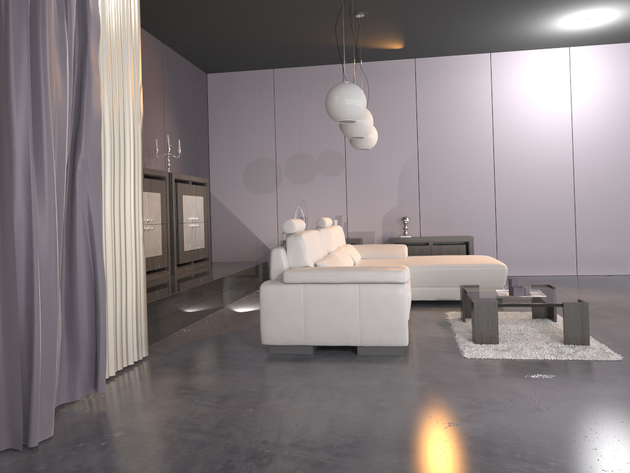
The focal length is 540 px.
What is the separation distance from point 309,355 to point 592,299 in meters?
3.24

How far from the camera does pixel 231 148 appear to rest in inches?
312

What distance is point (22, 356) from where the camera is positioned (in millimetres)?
2143

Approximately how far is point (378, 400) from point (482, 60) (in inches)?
234

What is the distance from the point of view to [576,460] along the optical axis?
6.22 ft

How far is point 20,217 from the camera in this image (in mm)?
2153

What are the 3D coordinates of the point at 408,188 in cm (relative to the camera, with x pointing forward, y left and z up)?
(749, -128, 29)

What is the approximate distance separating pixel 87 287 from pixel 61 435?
675mm

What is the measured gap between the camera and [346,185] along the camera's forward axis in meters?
7.64

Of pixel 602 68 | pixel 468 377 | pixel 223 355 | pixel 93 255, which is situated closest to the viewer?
pixel 93 255

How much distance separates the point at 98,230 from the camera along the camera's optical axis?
105 inches

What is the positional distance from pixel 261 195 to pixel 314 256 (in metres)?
4.04

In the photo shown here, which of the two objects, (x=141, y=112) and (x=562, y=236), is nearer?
(x=141, y=112)

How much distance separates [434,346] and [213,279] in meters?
2.36

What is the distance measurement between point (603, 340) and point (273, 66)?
5609 mm

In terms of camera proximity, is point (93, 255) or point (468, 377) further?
point (468, 377)

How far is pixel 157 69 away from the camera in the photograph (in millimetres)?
6380

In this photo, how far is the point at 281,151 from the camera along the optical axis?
7790mm

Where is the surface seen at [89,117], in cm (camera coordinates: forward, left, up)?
(264, 109, 45)

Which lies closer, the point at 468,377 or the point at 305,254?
the point at 468,377

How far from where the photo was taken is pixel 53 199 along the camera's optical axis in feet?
7.43

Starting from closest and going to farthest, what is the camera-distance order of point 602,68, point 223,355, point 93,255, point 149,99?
point 93,255, point 223,355, point 149,99, point 602,68

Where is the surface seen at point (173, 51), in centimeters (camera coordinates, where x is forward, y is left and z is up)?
(682, 178, 198)
